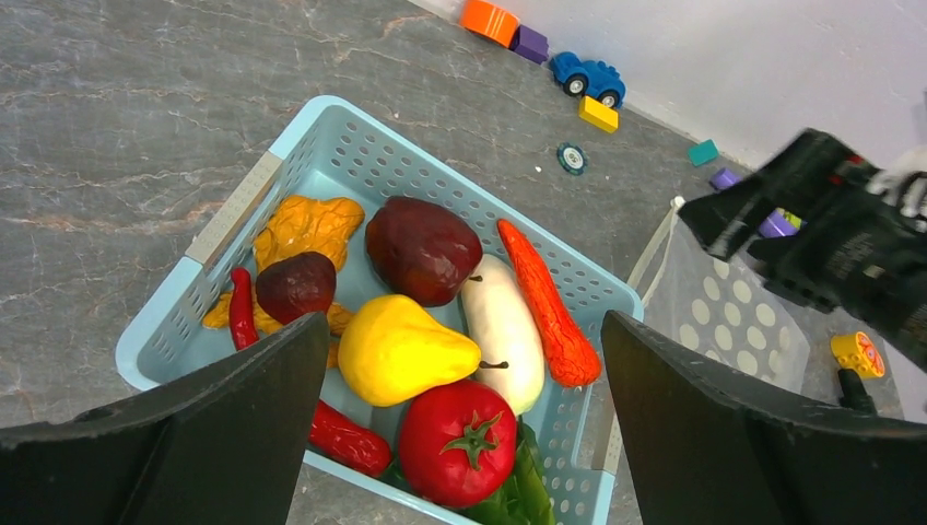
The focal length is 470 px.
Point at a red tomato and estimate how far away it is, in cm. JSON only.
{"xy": [458, 426], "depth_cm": 29.9}
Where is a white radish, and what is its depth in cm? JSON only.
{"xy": [500, 322], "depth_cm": 35.5}
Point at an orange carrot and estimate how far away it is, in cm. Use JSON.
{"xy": [571, 356], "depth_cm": 35.4}
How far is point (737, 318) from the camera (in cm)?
57.0
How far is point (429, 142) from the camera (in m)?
0.447
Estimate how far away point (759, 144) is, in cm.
69.4
